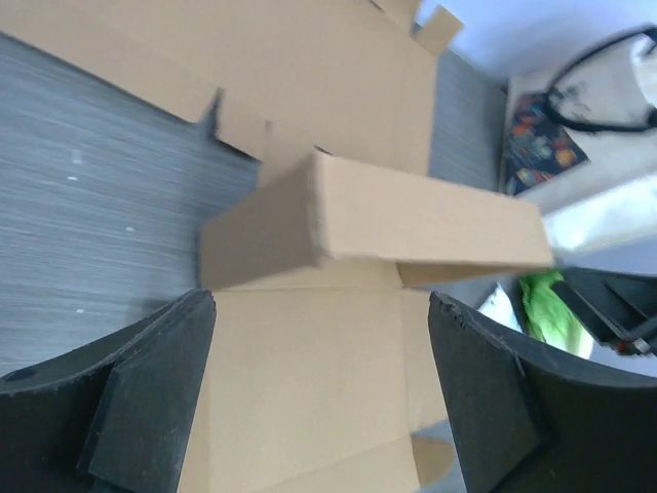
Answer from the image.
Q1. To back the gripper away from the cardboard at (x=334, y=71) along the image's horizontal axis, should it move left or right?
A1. left

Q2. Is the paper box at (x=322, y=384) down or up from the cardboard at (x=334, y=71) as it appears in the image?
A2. down

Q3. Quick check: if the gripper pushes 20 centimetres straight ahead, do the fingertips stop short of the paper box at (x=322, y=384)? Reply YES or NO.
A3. NO

